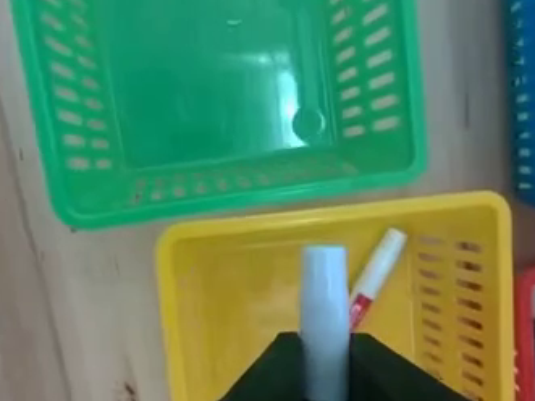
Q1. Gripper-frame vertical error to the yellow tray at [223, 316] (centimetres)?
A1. Down: 4.3cm.

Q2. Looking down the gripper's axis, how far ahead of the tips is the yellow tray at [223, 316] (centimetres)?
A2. 10.0cm.

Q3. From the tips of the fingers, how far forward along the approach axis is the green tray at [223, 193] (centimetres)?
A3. 5.9cm.

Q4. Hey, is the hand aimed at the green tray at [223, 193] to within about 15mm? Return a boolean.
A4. False

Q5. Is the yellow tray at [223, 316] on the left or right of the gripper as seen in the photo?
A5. Left.

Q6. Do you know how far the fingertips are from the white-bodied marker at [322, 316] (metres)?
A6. 0.013m.

